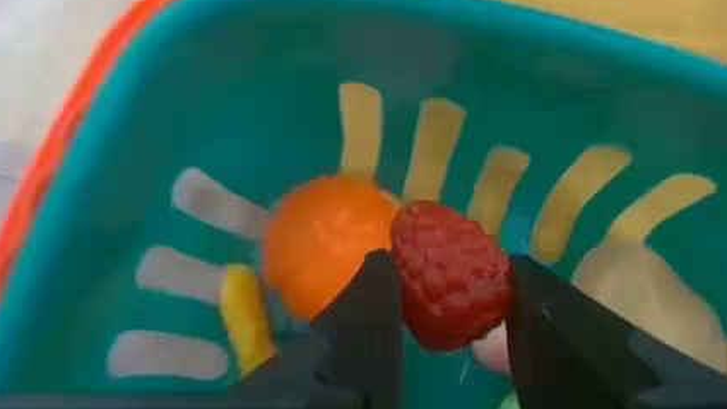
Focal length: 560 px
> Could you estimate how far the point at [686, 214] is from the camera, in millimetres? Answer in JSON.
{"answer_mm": 169}
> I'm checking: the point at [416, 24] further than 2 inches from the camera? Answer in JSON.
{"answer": true}
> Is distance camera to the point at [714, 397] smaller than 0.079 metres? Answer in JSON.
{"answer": true}
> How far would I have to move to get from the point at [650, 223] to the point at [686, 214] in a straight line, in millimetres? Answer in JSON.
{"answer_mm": 11}
